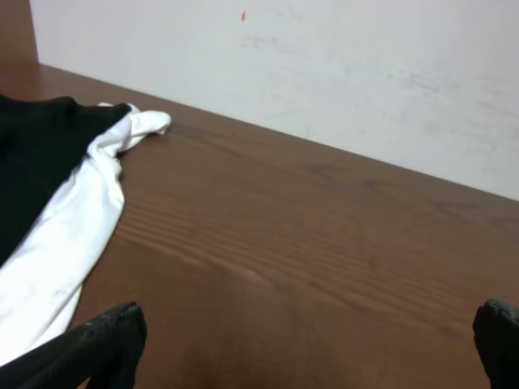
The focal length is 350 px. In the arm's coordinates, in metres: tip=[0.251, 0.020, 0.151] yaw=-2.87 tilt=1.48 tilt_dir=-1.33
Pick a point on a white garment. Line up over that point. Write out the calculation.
White garment: pixel (20, 312)
Going straight down, the gripper lands: below the image
Offset right in the image ≈ -0.161 m
Offset up in the image ≈ 0.096 m
Image right, in the arm's axes = (cos(yaw), sin(yaw)) = (cos(-2.87), sin(-2.87)) = (-0.963, -0.268)
Image up, in the arm's axes = (-sin(yaw), cos(yaw)) = (0.268, -0.963)
Move = offset right × image right + offset up × image up = -0.161 × (-0.963, -0.268) + 0.096 × (0.268, -0.963) = (0.181, -0.049) m
Goal = tip + move = (0.251, 0.020) + (0.181, -0.049) = (0.432, -0.029) m
Distance to move = √(0.181² + (-0.049)²) = 0.188 m
Lined up before moving (within 0.02 m)? 0.188 ≥ 0.02, so no
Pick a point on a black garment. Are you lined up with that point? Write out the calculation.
Black garment: pixel (26, 138)
Going straight down, the gripper lands: below the image
Offset right in the image ≈ -0.283 m
Offset up in the image ≈ 0.293 m
Image right, in the arm's axes = (cos(yaw), sin(yaw)) = (cos(-2.87), sin(-2.87)) = (-0.963, -0.268)
Image up, in the arm's axes = (-sin(yaw), cos(yaw)) = (0.268, -0.963)
Move = offset right × image right + offset up × image up = -0.283 × (-0.963, -0.268) + 0.293 × (0.268, -0.963) = (0.351, -0.206) m
Goal = tip + move = (0.251, 0.020) + (0.351, -0.206) = (0.602, -0.186) m
Distance to move = √(0.351² + (-0.206)²) = 0.407 m
Lined up (within 0.02 m)? 0.407 ≥ 0.02, so no
